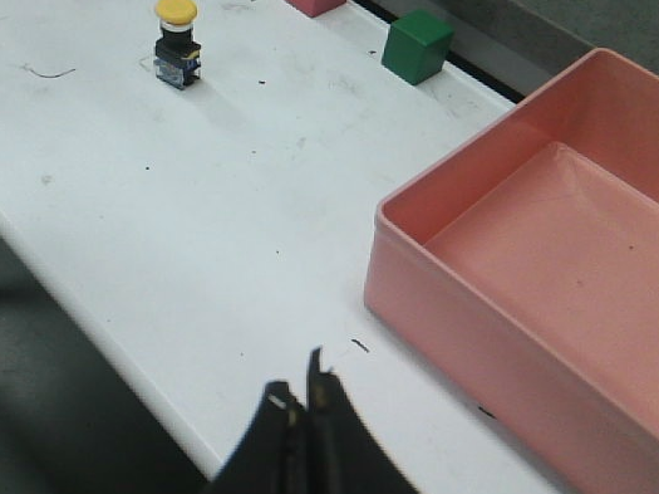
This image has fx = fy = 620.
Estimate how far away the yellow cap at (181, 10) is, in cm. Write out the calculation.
True size ≈ 3.6 cm
Edges: (155, 10), (196, 10)
Size in the image = 196 − 155 = 41 px
Distance from the camera = focal length × true size / size in the image = 620 × 3.6 / 41 = 54.4 cm
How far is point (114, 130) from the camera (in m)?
0.554
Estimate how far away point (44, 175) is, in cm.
51.1
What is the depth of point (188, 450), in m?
0.395
